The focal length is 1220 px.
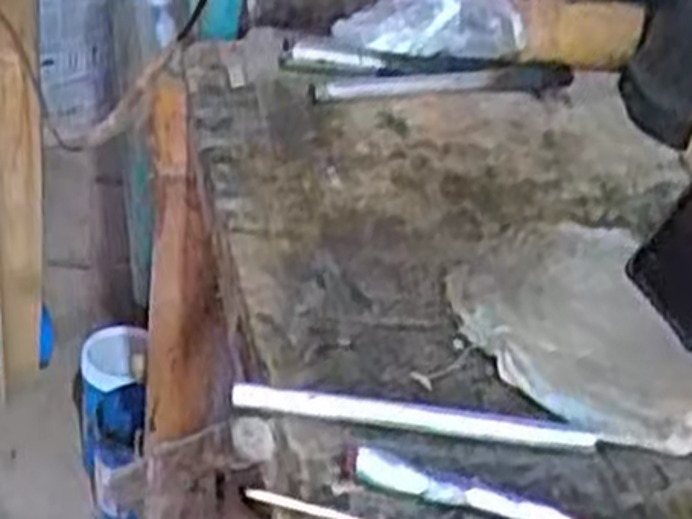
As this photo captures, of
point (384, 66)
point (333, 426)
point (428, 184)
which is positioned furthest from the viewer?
point (384, 66)

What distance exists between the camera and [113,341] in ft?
3.92

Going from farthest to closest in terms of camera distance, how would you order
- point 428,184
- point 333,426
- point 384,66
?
1. point 384,66
2. point 428,184
3. point 333,426

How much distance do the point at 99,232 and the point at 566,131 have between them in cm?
95.8

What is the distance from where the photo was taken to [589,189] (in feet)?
2.56

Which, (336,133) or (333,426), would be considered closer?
(333,426)

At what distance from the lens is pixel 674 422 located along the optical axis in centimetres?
60.9

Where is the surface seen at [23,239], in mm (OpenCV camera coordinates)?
(-334, -20, 1236)

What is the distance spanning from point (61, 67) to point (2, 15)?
55.7cm

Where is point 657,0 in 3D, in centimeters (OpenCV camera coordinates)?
(20.3, -17.4, 87.2)

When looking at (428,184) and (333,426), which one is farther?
(428,184)

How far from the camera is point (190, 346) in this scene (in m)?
0.93

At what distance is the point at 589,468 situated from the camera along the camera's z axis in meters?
0.58

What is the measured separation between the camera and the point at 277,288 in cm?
65.2

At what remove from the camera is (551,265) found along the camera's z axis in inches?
27.21

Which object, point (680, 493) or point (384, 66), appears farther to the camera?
point (384, 66)

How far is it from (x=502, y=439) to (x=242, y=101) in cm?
32.4

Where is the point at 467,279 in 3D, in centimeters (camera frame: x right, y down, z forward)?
(6.2, 1.0, 67.3)

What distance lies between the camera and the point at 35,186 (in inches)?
47.29

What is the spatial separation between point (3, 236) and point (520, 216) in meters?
0.67

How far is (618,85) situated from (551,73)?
0.05m

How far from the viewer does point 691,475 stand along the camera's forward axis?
58.6 centimetres

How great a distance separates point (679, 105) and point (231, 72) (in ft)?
0.93
